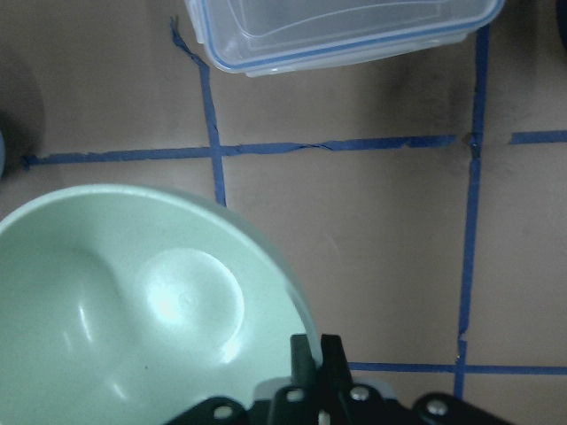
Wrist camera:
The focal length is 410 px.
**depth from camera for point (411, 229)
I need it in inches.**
15.4 inches.

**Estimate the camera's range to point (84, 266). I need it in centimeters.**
18.5 centimeters.

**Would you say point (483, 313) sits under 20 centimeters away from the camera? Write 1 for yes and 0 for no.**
0

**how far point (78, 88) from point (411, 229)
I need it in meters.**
0.346 meters.

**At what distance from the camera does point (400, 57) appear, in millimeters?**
347 millimeters.

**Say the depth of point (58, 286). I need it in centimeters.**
18.1 centimeters.

